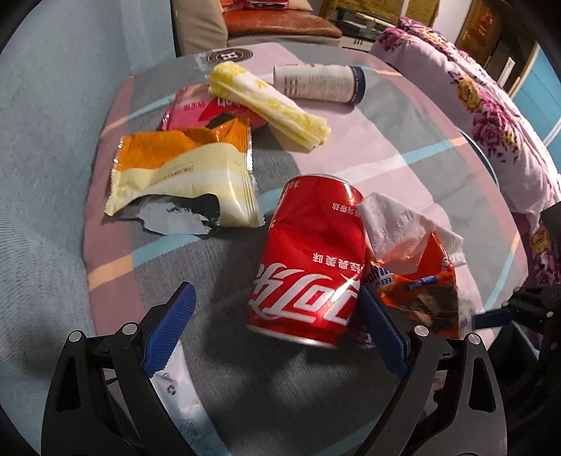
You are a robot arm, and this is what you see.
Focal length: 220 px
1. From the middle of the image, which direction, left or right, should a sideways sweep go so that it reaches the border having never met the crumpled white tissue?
Left
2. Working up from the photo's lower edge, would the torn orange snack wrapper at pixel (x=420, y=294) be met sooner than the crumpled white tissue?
Yes
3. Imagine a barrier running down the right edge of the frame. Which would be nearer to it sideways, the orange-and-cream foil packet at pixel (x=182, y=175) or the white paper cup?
The white paper cup
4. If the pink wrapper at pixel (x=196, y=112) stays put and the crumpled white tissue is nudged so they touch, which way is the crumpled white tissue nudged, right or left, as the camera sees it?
Left
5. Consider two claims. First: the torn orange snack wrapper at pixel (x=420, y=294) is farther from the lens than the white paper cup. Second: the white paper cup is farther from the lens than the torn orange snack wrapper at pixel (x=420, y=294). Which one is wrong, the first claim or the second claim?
The first claim
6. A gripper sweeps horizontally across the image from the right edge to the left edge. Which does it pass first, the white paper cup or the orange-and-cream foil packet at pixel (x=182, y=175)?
The white paper cup
